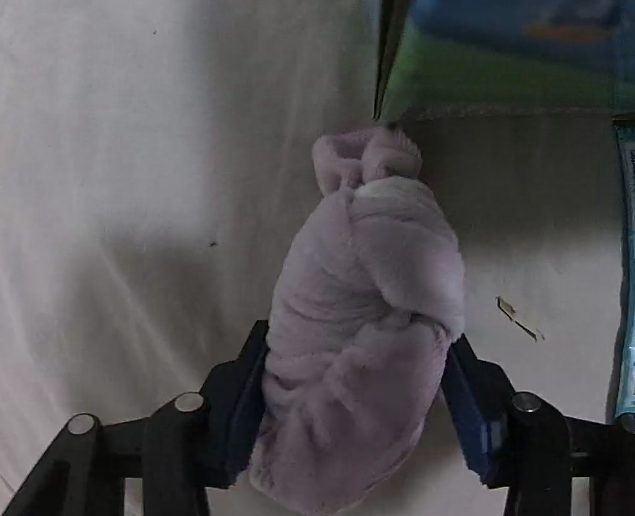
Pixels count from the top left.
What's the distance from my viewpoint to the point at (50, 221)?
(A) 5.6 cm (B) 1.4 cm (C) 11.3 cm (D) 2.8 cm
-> C
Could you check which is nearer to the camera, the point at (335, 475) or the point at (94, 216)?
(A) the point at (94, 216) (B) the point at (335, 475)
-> B
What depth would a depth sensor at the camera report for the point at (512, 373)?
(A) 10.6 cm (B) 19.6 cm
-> A
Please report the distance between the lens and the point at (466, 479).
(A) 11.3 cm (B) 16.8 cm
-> A
